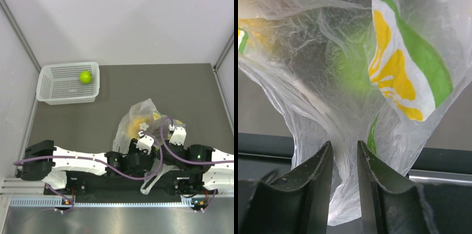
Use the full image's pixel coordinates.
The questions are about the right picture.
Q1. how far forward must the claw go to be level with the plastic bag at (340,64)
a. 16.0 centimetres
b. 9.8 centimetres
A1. b.

